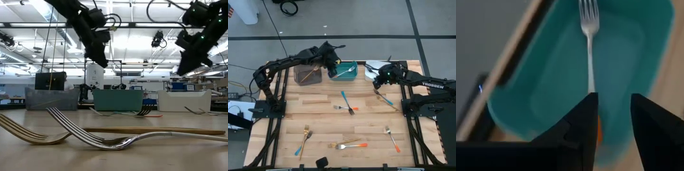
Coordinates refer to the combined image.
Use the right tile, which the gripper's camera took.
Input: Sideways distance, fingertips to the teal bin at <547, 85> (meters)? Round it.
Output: 0.08 m to the left
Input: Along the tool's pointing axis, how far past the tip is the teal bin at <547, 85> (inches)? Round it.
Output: 6 in
